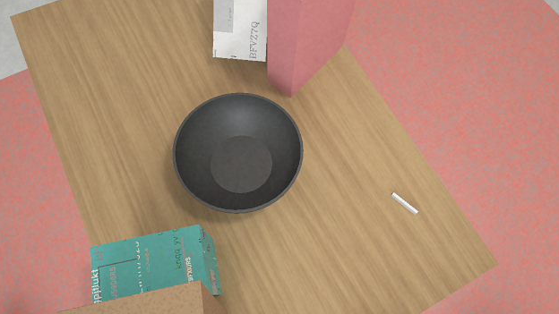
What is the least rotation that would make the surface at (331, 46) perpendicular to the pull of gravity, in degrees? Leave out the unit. 90
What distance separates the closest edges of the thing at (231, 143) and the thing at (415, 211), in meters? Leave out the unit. 0.129
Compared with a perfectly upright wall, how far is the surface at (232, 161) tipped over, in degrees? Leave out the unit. 90
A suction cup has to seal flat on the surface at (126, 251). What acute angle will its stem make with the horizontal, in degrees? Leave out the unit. 90
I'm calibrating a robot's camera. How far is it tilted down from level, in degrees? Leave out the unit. 68
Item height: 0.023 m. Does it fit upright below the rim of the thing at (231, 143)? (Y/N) Y.
